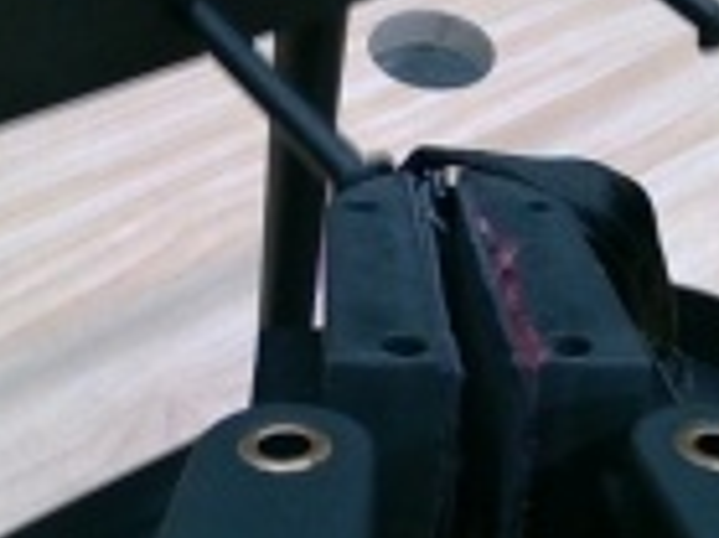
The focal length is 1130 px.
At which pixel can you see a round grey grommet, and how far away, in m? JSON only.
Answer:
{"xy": [431, 49], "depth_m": 0.438}

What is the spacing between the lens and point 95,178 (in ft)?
1.238

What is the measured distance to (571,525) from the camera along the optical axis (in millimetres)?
82

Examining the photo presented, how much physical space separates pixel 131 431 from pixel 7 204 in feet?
0.325

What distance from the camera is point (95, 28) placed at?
0.454ft

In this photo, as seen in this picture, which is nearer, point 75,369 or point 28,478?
point 28,478

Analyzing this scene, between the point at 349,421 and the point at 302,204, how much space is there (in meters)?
0.134

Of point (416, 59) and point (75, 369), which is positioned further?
point (416, 59)

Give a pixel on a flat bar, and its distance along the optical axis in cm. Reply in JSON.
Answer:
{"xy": [7, 64], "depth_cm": 13.3}

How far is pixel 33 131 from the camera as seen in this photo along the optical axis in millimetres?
389

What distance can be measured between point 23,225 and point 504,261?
294 mm

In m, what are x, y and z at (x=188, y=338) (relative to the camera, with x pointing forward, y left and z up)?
(0.338, 0.051, -0.021)

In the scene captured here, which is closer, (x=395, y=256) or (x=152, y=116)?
(x=395, y=256)

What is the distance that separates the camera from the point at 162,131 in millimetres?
395

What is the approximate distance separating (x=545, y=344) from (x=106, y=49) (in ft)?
0.272

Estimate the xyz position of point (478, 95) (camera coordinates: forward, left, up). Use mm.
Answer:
(423, -45, 66)

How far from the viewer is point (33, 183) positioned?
373mm

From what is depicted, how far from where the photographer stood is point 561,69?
0.437 metres

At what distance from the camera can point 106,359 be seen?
330 mm
